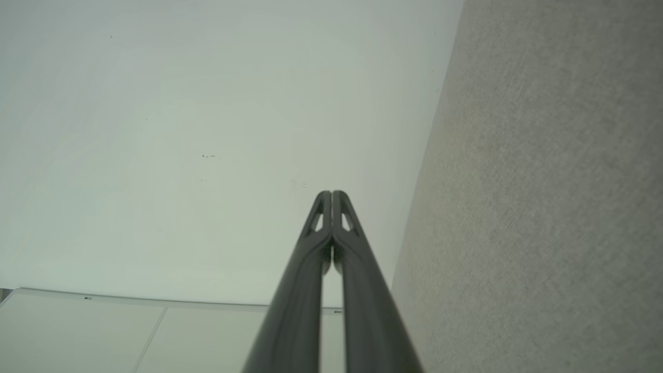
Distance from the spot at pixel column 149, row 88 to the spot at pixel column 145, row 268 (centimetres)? 62.9 centimetres
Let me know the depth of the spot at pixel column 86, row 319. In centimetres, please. 75.7 centimetres
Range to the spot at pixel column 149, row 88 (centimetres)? 53.8 centimetres
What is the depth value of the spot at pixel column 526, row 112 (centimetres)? 17.6 centimetres
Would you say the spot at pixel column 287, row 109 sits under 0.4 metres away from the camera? no
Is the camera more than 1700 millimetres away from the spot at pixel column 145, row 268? no
